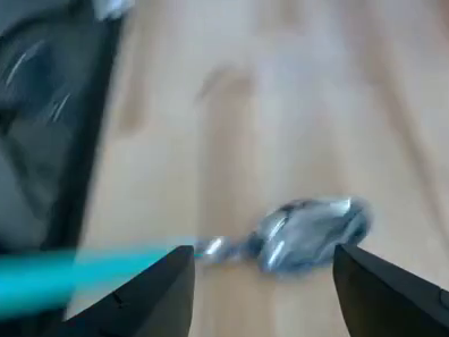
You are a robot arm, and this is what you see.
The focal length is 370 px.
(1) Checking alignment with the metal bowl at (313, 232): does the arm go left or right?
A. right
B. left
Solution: A
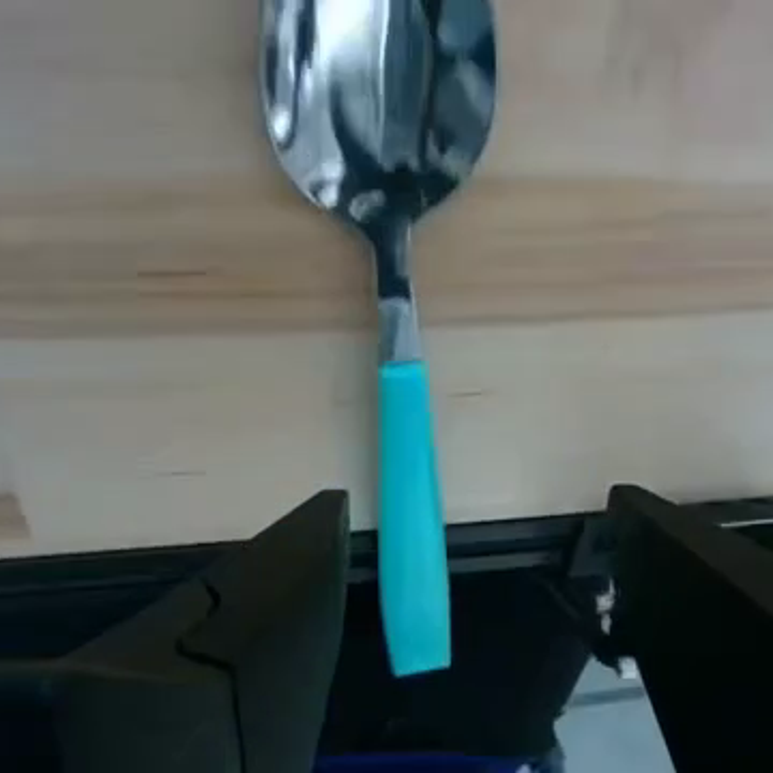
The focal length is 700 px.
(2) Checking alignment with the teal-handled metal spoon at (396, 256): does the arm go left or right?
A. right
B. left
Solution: B
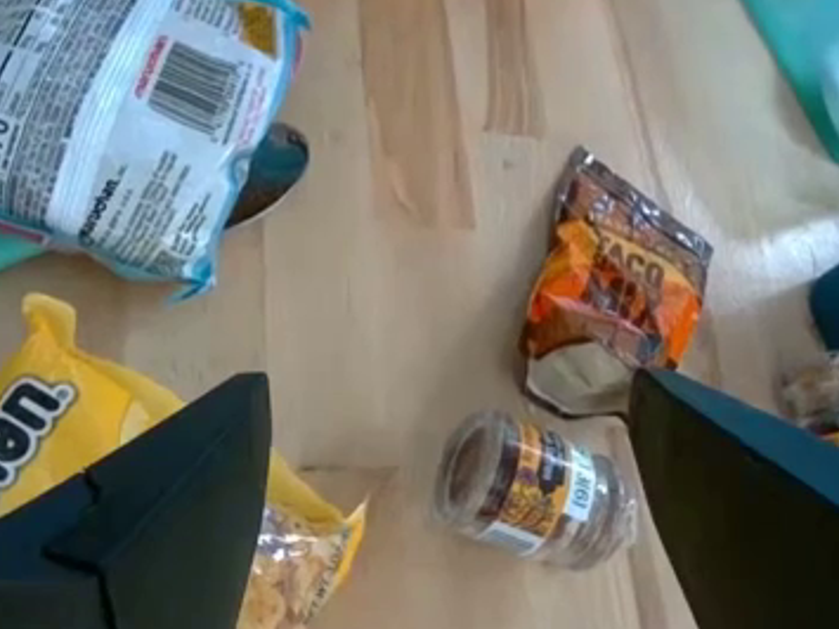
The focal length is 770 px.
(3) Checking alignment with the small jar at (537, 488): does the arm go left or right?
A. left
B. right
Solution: B
